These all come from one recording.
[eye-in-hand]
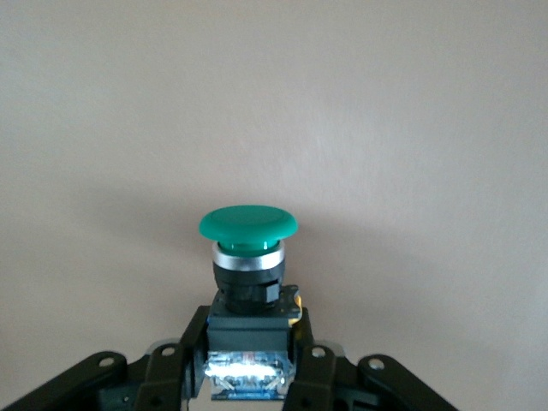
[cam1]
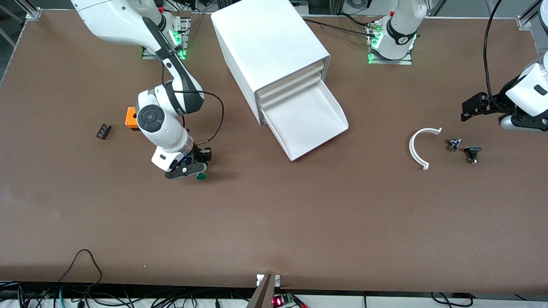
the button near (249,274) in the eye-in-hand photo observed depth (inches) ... 5.0
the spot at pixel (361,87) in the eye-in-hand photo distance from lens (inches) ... 8.6
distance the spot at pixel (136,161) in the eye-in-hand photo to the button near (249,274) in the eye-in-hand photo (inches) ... 5.9
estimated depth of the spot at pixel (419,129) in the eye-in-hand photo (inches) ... 8.6
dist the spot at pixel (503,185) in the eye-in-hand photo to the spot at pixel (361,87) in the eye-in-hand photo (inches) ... 4.5
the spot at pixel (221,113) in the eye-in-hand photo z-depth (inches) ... 8.9
